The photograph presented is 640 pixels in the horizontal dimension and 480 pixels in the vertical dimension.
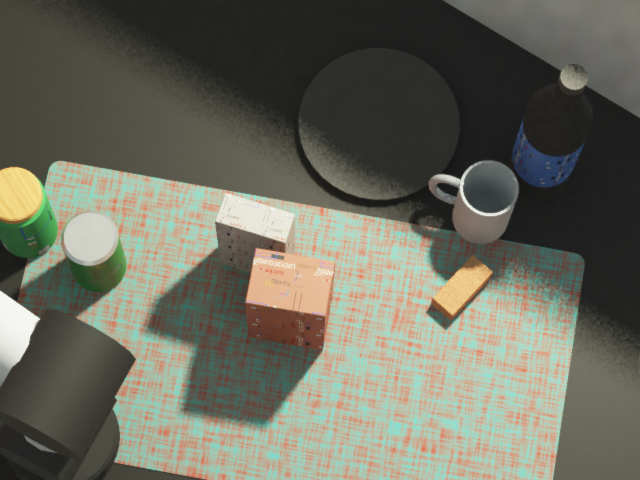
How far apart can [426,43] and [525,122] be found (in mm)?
261

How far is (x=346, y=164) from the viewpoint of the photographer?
7.670 feet

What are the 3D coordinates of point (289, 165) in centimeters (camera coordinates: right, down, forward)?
(-3.7, -9.1, 234.4)

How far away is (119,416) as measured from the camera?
7.376ft

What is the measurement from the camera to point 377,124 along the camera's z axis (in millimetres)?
2358

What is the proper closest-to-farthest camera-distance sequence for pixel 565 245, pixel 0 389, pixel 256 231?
1. pixel 0 389
2. pixel 256 231
3. pixel 565 245

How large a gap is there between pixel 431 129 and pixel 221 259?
0.31 meters

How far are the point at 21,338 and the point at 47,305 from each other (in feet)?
1.46

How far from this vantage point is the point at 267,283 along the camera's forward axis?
213.3 cm

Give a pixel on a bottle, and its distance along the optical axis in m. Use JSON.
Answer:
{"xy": [552, 134], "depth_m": 2.147}

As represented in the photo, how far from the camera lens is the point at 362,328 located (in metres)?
2.28

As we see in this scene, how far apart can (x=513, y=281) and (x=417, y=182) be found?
0.17 metres

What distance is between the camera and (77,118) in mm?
2358

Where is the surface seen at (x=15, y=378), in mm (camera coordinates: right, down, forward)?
(-290, 132, 1820)

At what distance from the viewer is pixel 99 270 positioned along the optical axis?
2204mm

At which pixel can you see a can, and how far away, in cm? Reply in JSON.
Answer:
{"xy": [94, 251], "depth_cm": 218.0}

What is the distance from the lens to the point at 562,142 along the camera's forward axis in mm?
2155

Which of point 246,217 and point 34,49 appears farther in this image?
point 34,49

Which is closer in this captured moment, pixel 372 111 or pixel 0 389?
pixel 0 389
